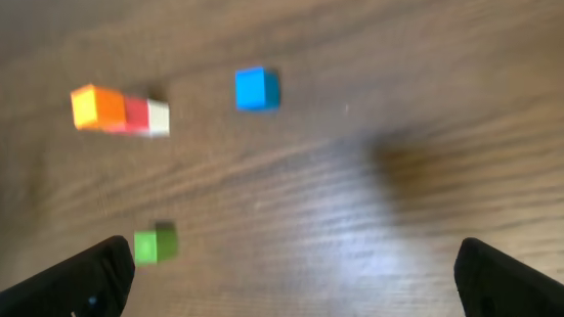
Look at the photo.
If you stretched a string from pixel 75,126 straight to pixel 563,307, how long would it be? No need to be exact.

roughly 45 centimetres

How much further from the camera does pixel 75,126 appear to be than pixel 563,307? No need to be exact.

roughly 34 centimetres

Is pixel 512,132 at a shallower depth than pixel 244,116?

yes

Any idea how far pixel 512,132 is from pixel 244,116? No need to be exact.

roughly 21 centimetres

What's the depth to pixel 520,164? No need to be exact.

roughly 21 centimetres

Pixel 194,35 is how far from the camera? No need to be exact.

roughly 34 centimetres

